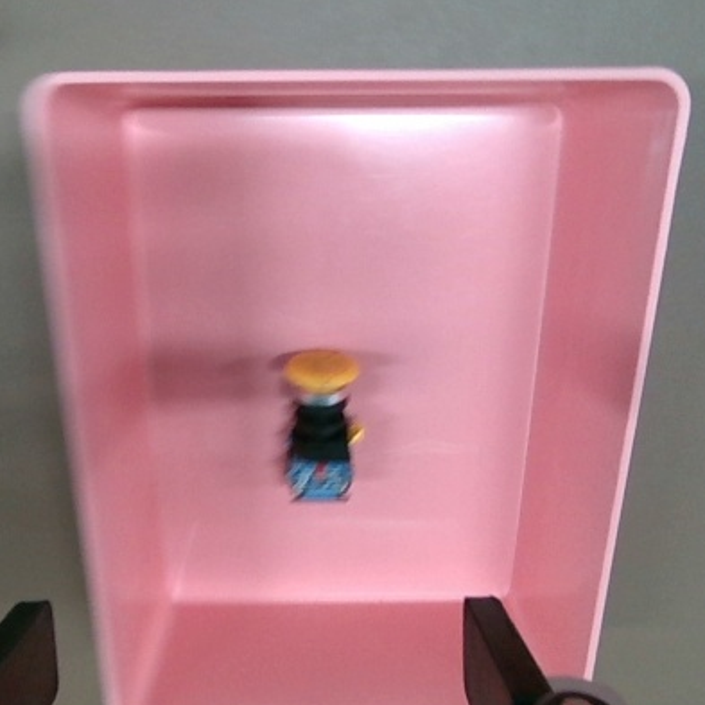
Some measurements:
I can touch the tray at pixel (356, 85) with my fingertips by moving 3.1 cm right, 15.1 cm up and 11.7 cm forward.
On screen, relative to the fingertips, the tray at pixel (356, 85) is higher.
